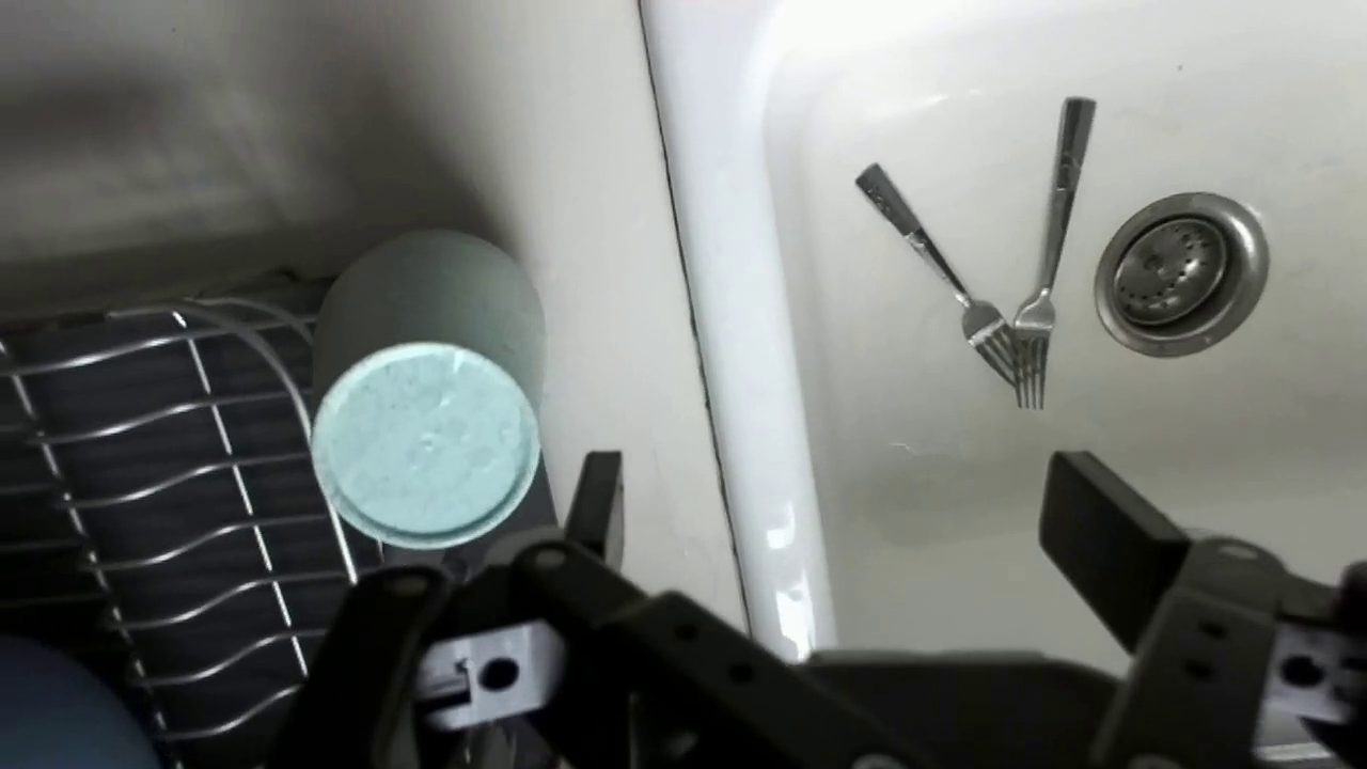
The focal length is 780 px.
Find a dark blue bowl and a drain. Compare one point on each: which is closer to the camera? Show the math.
Dark blue bowl: at (64, 710), depth: about 34.3 cm
Drain: at (1175, 272), depth: about 54.9 cm
Depths: 34.3 < 54.9
Answer: dark blue bowl
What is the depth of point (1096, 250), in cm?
54.4
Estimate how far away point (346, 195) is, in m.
0.38
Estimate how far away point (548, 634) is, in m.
0.11
